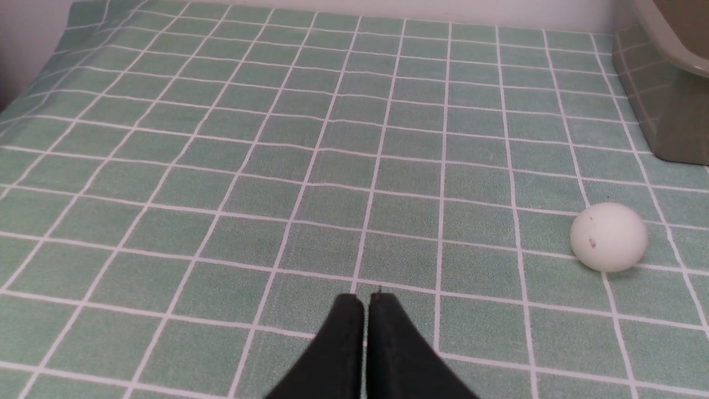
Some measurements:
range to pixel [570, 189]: 0.349 meters
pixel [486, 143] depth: 0.384 meters
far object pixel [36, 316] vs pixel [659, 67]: pixel [659, 67]
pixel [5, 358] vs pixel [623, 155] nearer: pixel [5, 358]
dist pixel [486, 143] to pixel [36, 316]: 0.312 meters
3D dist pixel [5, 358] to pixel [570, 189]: 0.348 meters
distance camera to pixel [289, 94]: 0.423 meters
